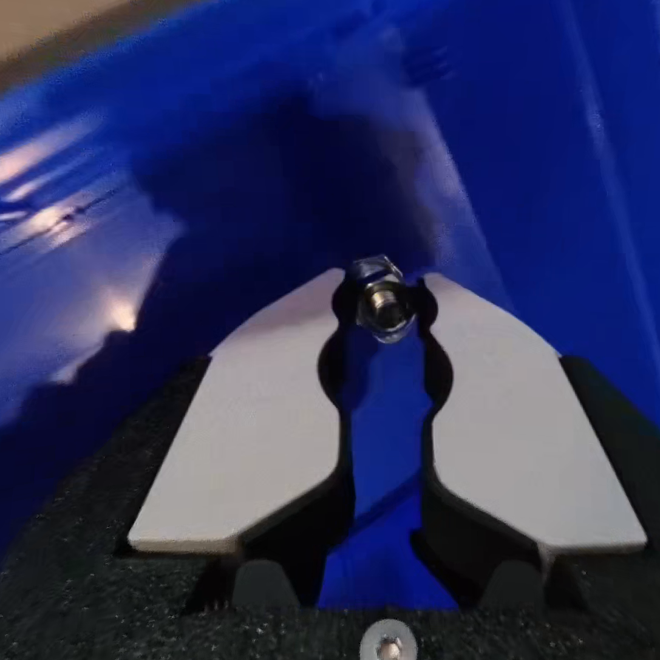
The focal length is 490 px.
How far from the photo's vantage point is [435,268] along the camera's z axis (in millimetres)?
208

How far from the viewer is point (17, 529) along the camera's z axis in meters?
0.20

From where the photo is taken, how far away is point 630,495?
6.3 cm

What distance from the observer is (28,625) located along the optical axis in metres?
0.06

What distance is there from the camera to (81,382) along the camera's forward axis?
0.620ft

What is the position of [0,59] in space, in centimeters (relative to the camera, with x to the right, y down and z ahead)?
(-9.5, -8.1, 15.6)

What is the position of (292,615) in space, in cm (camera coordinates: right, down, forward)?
(-0.3, 3.0, 5.3)

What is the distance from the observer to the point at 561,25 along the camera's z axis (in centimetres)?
11.6

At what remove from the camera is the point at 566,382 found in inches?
3.27

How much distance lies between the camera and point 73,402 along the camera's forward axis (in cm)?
19.1

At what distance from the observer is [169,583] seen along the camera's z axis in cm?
6.2

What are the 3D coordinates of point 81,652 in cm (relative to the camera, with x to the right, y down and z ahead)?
(-2.5, 3.4, 5.7)
